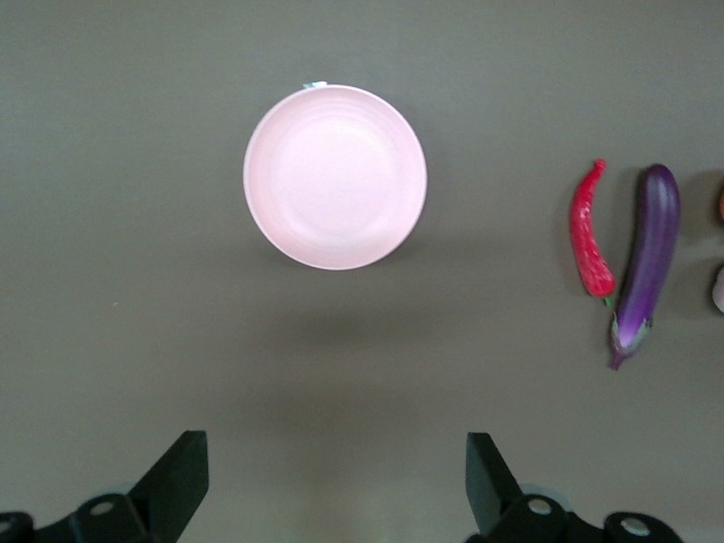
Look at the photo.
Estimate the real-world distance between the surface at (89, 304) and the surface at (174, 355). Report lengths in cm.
approx. 11.9 centimeters

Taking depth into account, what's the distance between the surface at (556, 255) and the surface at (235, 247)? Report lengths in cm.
approx. 38.1 centimeters

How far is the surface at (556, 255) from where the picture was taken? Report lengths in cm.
approx. 52.4 centimeters

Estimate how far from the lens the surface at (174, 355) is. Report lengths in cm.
approx. 55.3 centimeters

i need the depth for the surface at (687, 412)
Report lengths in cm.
approx. 57.8 centimeters

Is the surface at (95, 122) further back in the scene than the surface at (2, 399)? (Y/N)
N

